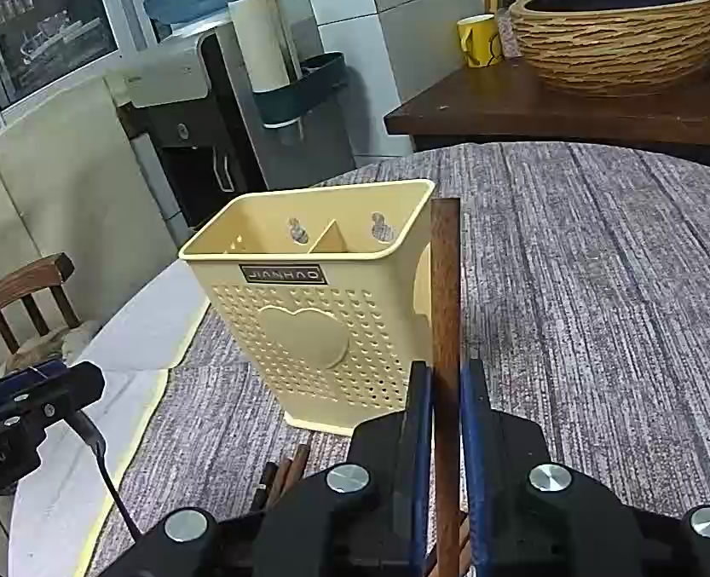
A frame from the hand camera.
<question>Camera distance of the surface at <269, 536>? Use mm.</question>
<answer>Depth: 68 mm.</answer>
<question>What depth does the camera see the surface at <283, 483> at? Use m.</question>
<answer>I'd say 0.326 m.</answer>
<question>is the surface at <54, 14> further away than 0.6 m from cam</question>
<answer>Yep</answer>
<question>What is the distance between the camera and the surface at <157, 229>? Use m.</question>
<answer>Its depth is about 1.140 m.</answer>
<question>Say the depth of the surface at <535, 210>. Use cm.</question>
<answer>Around 50.4 cm.</answer>
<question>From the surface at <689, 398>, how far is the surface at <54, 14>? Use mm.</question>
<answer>About 1275 mm, straight-line.</answer>
